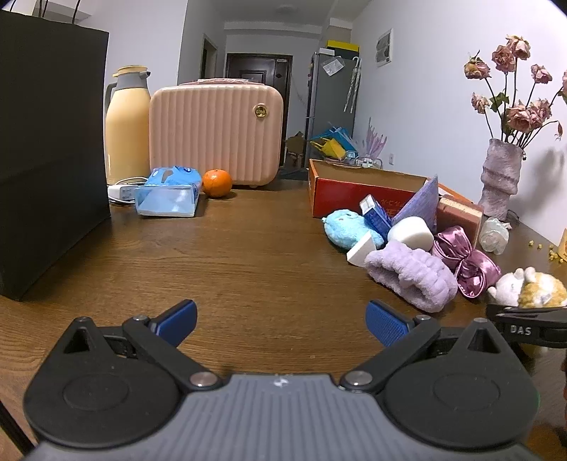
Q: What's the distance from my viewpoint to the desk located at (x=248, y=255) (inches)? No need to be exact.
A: 13
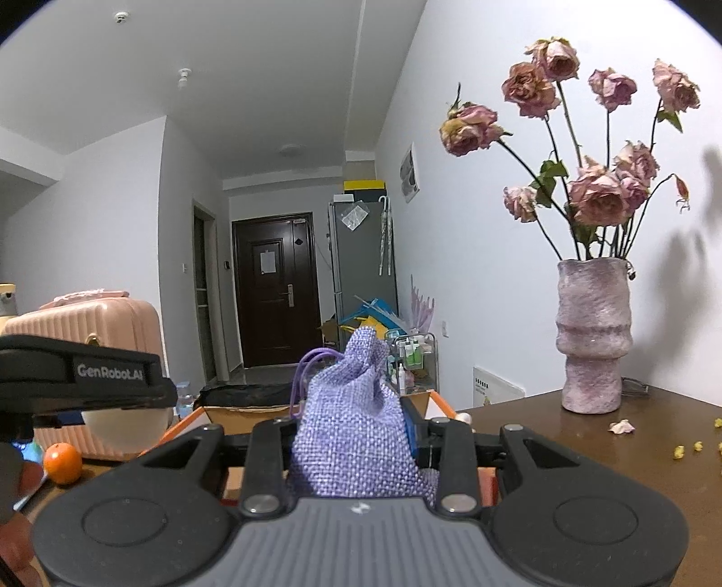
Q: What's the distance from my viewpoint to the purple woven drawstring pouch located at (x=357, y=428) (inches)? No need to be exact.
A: 4
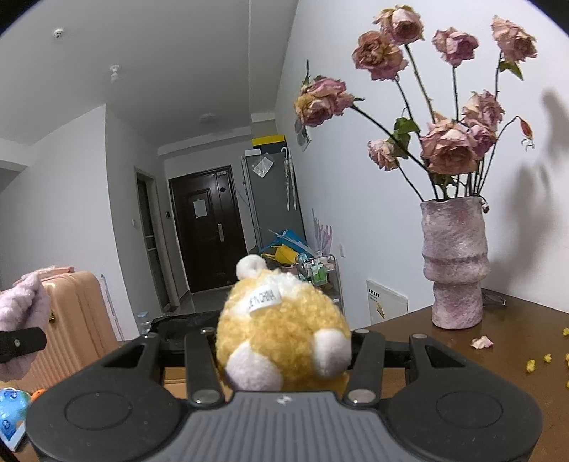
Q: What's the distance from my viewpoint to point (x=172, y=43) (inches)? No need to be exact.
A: 62
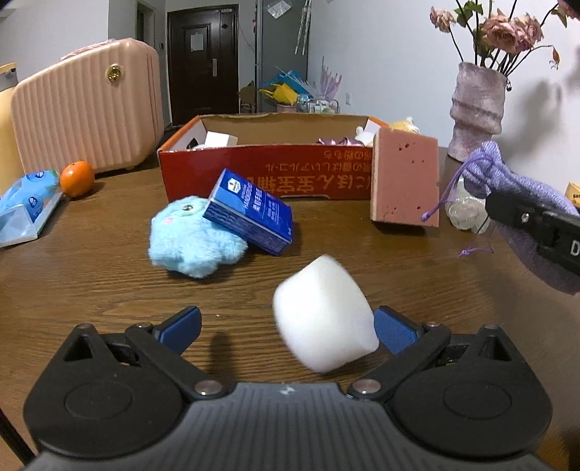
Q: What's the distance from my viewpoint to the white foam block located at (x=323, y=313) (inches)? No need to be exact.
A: 5
